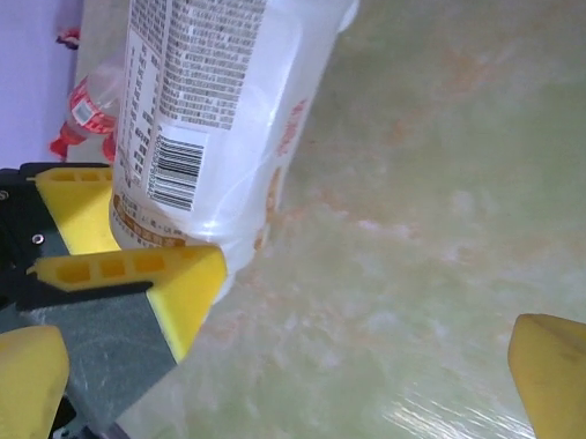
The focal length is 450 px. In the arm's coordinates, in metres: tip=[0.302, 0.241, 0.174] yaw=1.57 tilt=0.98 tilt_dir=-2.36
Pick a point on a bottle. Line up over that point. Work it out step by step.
Bottle: at (217, 61)
Where the gripper would land: (546, 289)
Error right in the image ≈ -0.025 m
Error up in the image ≈ 0.071 m
Image right, in the arm's axes = (cos(yaw), sin(yaw)) = (cos(1.57), sin(1.57)) = (0.001, 1.000)
Image up, in the arm's axes = (-sin(yaw), cos(yaw)) = (-1.000, 0.001)
Move = error right × image right + error up × image up = -0.025 × (0.001, 1.000) + 0.071 × (-1.000, 0.001) = (-0.071, -0.025) m
New position = tip + move = (0.302, 0.241) + (-0.071, -0.025) = (0.231, 0.216) m
Length of the move = √((-0.071)² + (-0.025)²) = 0.075 m
Lined up to begin with (within 0.02 m)? 0.075 ≥ 0.02, so no
